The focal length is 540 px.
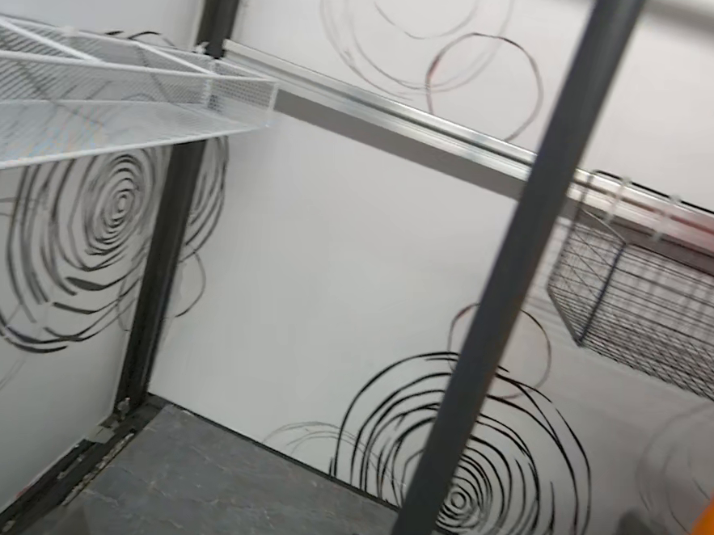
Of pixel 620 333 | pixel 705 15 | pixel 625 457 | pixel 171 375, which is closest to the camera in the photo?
pixel 705 15

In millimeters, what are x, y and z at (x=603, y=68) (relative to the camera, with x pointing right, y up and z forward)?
(114, 87, 245)

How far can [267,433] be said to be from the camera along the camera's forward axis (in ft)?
2.400

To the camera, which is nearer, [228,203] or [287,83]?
[287,83]

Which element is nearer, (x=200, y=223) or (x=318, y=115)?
(x=318, y=115)

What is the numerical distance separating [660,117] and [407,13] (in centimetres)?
28.3

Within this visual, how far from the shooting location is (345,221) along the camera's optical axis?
649mm

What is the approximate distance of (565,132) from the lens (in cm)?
25.6

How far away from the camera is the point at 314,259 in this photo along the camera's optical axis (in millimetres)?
670

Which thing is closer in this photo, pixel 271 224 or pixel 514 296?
pixel 514 296

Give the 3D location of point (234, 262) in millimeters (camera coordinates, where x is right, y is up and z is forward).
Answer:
(-157, 8, 692)

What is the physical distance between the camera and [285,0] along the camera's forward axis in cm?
59.2

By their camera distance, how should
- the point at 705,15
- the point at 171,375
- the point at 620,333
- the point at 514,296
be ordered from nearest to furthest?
the point at 514,296 < the point at 705,15 < the point at 620,333 < the point at 171,375

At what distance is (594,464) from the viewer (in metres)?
0.672

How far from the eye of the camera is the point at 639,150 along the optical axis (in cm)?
56.5

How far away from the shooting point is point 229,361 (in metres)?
0.722

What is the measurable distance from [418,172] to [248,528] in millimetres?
397

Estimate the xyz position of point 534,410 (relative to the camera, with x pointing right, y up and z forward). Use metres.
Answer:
(0.213, -0.158, 0.671)

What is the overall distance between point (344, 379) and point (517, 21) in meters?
0.442

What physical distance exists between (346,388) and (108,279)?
31.0 cm

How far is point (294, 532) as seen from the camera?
593 mm

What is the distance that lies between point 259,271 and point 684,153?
19.41 inches

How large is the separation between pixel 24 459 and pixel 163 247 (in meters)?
0.247
